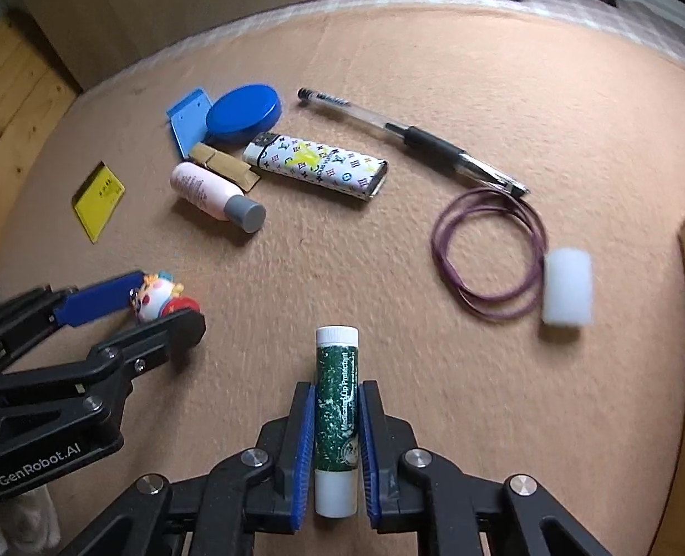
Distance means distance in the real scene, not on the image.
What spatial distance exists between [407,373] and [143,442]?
0.14m

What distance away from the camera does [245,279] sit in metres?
0.16

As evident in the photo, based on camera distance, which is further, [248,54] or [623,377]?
[248,54]

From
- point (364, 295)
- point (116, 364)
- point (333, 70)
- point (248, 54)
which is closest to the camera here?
point (116, 364)

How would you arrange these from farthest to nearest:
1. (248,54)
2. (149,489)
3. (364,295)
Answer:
(248,54) → (364,295) → (149,489)

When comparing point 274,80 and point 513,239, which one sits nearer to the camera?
point 513,239

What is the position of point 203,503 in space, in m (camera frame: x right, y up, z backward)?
(-0.029, -0.047, -0.056)

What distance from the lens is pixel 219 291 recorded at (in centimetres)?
16.5

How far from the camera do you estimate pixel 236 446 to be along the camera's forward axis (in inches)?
5.33

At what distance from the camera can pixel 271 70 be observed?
225mm

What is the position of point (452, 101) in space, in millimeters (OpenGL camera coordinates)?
(62, 102, -170)

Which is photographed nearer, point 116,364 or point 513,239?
point 116,364

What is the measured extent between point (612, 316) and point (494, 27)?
0.22 meters

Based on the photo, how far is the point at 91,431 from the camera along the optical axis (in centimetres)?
7.7

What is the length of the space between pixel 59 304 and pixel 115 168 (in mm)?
168

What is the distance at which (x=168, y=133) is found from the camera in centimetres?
23.5

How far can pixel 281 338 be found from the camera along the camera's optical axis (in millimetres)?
147

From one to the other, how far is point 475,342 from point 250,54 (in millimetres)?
284

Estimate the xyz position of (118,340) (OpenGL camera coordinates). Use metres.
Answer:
(-0.087, -0.023, -0.110)

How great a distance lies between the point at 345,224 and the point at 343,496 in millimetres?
115

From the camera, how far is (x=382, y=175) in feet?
0.52

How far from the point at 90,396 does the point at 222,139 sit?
17.0 cm

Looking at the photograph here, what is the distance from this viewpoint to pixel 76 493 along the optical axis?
0.486ft
